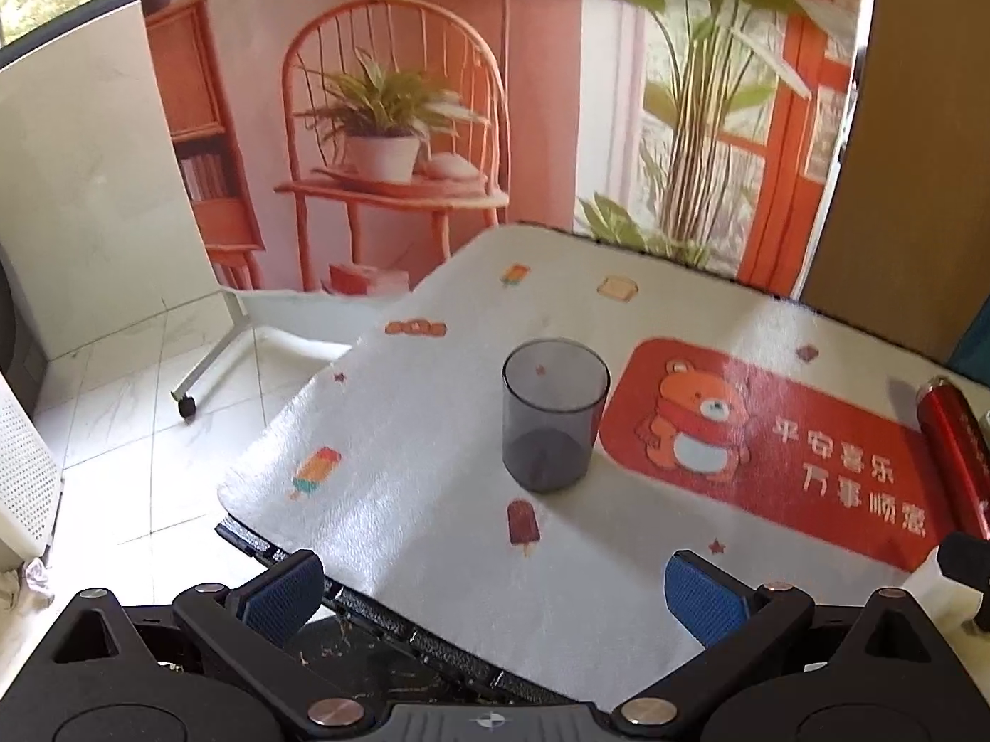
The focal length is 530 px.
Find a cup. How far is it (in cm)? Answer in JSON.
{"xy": [556, 426], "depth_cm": 33.3}
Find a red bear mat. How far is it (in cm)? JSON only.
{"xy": [785, 445], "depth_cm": 41.8}
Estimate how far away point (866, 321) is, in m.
0.651
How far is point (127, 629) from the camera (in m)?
0.071
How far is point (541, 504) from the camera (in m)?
0.383
